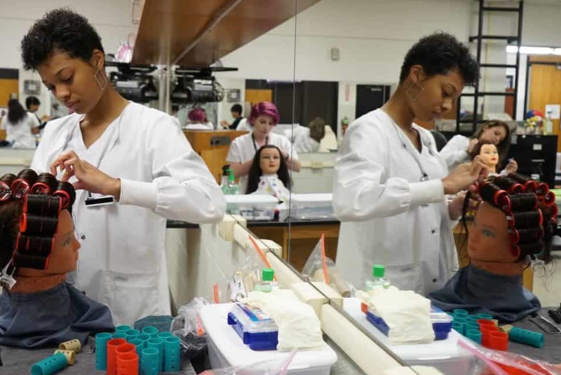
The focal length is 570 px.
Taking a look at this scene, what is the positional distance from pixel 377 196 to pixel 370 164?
0.28 ft

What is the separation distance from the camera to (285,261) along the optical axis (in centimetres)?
190

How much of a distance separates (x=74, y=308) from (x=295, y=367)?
90cm

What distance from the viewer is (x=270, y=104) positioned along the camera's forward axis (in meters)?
3.56

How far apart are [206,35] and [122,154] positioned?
1281mm

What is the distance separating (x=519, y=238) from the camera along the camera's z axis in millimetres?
1020

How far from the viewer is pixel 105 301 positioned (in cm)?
213

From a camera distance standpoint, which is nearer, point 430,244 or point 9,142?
point 430,244

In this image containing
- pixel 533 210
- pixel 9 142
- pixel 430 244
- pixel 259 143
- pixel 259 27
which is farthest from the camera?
pixel 9 142

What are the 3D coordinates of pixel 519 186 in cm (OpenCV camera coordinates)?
(40, 0, 97)

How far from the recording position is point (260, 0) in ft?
7.35

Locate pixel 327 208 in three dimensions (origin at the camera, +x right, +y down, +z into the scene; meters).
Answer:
(0.13, 0.06, 1.63)

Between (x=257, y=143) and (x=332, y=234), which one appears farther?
(x=257, y=143)

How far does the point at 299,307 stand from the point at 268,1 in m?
1.41

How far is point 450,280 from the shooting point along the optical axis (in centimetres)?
114

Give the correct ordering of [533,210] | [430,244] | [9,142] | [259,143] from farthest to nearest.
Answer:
[9,142] > [259,143] > [430,244] > [533,210]

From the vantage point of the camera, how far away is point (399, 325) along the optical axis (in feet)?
3.59

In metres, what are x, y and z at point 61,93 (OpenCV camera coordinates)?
(-0.77, -0.33, 1.98)

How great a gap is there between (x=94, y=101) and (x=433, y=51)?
4.57 feet

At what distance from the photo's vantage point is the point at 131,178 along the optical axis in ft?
6.85

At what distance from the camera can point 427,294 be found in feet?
3.79

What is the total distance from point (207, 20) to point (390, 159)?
1.89m

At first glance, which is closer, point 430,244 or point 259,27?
point 430,244
